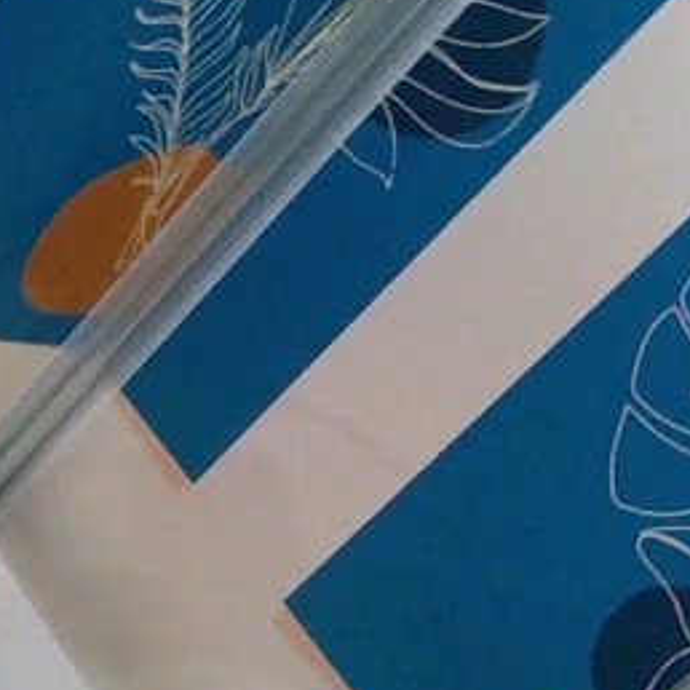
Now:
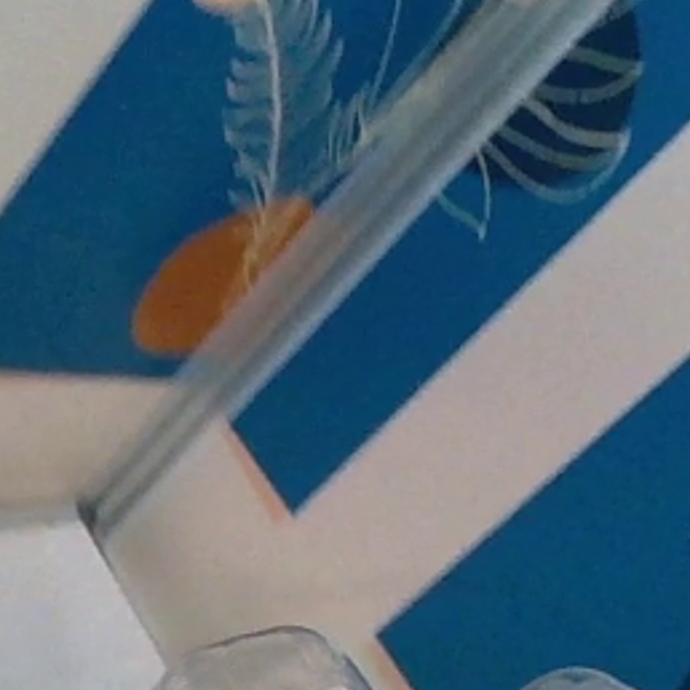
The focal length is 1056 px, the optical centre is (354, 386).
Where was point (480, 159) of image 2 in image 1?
[385, 108]
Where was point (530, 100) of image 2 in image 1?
[436, 48]
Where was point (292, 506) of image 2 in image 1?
[192, 475]
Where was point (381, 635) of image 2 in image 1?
[290, 601]
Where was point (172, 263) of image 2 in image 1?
[68, 210]
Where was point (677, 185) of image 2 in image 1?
[586, 133]
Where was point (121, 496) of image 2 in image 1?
[3, 470]
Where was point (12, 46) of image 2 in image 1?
out of view
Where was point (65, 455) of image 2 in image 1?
out of view
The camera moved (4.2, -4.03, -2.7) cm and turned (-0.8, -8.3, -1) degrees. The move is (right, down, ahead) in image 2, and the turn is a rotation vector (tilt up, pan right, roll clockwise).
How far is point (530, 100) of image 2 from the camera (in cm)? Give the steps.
In image 1: (436, 48)
Lens distortion: small
Without the rotation = (436, 48) rotated by (0.8, 8.3, 1) degrees = (600, 27)
Shift in y = 27 - 100 = -73 px
Pixels from centre = 27 - 386 = -359 px
Depth = (focal length * move down - pixels from centre * move ahead) / shift = (1056 * (-4.03) - (-359) * (-2.7)) / (-73) = (-4255.68 - 969.3) / (-73) = -5224.98 / (-73) = 71.6 cm
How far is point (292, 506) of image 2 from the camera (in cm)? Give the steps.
In image 1: (192, 475)
Lens distortion: small
Without the rotation = (192, 475) rotated by (0.8, 8.3, 1) degrees = (345, 458)
Shift in x = 345 - 292 = 53 px
Pixels from centre = 345 - 354 = -9 px
Depth = (focal length * move right - pixels from centre * move ahead) / shift = (1056 * 4.2 - (-9) * (-2.7)) / 53 = (4435.2 - 24.3) / 53 = 4410.9 / 53 = 83.2 cm
